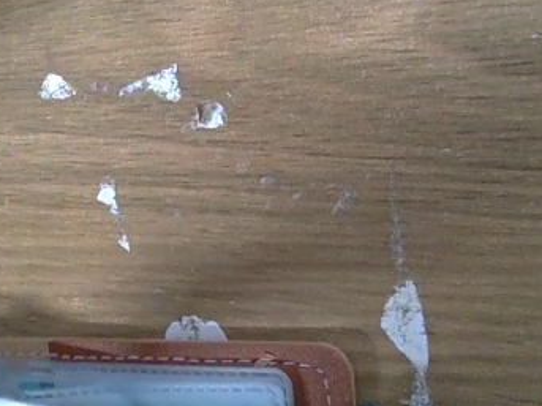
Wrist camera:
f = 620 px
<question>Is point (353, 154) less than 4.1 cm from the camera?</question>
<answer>Nope</answer>
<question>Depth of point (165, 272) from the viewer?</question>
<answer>The camera is 11.2 cm from point (165, 272).</answer>
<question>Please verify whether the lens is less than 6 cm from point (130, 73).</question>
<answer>Nope</answer>
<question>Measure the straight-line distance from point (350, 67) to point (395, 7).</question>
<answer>My estimate is 1.1 cm.</answer>
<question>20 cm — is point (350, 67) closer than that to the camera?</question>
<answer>Yep</answer>
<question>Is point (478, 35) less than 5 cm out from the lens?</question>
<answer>Nope</answer>
